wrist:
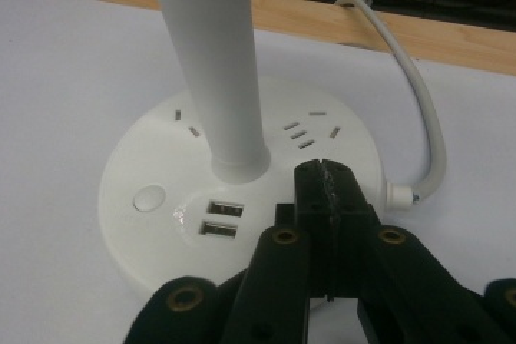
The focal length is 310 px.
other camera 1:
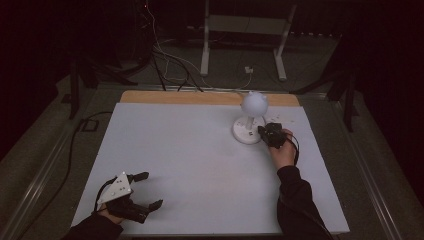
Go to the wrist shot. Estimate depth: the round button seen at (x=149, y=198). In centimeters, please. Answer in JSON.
{"answer_cm": 12.1}
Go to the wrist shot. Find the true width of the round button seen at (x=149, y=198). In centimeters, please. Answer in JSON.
{"answer_cm": 1.2}
